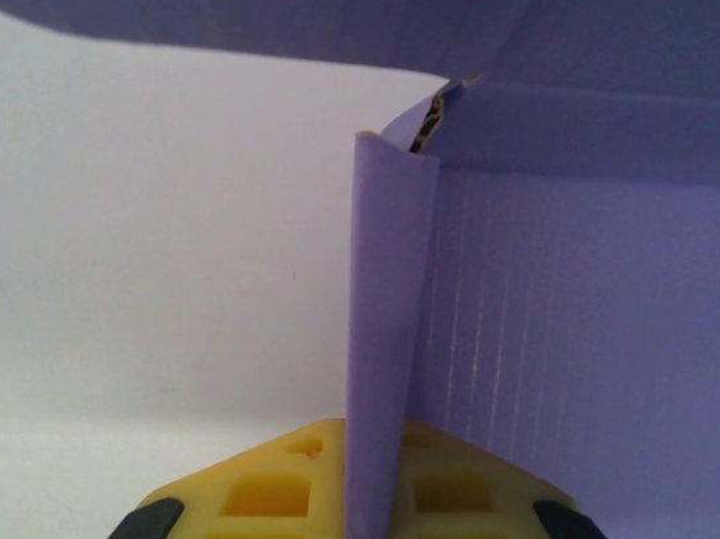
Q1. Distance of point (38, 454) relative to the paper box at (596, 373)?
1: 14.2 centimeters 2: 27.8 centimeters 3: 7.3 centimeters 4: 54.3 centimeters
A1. 1

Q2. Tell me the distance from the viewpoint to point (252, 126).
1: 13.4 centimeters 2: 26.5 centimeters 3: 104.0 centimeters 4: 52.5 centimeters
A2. 1

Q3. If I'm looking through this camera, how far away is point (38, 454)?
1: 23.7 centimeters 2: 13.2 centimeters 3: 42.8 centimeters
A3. 2

